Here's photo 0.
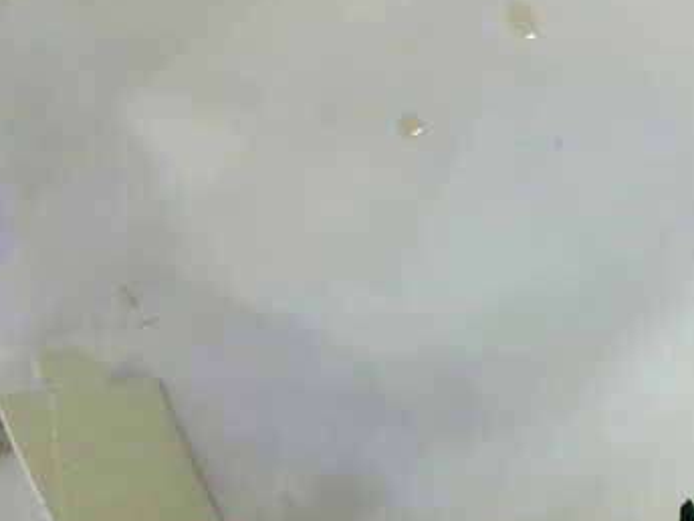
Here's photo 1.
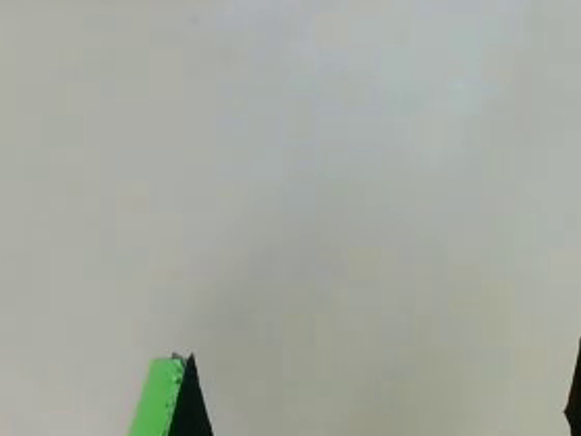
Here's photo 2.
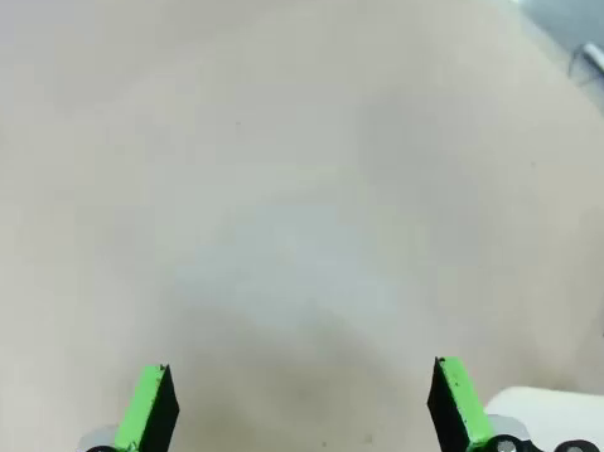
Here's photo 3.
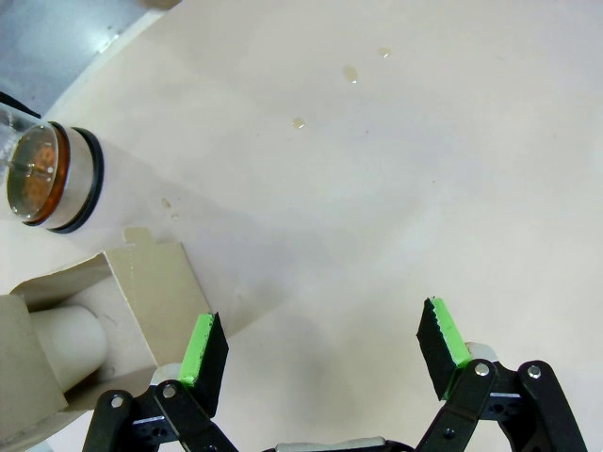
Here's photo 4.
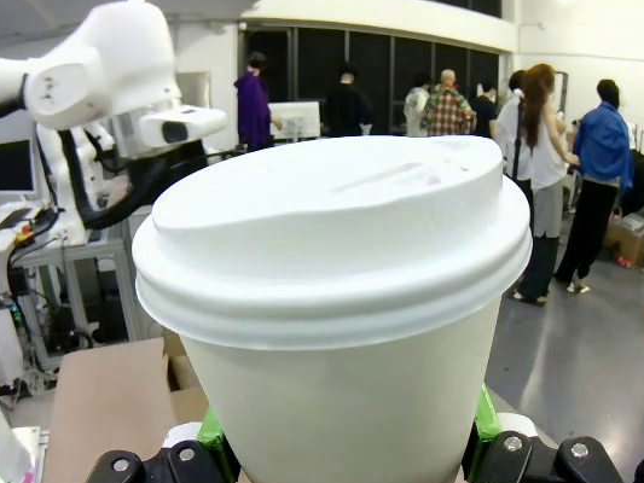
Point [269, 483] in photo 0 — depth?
0.239 m, roughly.
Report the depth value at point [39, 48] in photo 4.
4.889 m.
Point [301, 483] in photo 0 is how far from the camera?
Its depth is about 0.237 m.
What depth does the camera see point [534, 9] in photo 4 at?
Estimated at 6.342 m.
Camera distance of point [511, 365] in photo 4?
The depth is 2.299 m.
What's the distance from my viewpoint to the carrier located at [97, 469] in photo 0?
0.186 m from the camera.
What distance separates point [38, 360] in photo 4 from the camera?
Looks like 2.040 m.
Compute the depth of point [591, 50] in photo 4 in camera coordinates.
Estimated at 5.585 m.
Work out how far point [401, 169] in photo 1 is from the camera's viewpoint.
That's 0.354 m.
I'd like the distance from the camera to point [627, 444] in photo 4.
Looks like 1.578 m.
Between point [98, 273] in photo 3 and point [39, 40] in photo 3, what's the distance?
Best guess: 2.344 m.
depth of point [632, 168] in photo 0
The camera is 0.230 m from point [632, 168] in photo 0.
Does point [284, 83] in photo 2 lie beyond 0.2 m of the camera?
Yes
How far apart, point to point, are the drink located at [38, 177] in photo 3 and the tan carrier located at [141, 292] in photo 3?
roughly 0.138 m
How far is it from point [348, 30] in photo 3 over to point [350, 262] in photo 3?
The distance is about 0.183 m.
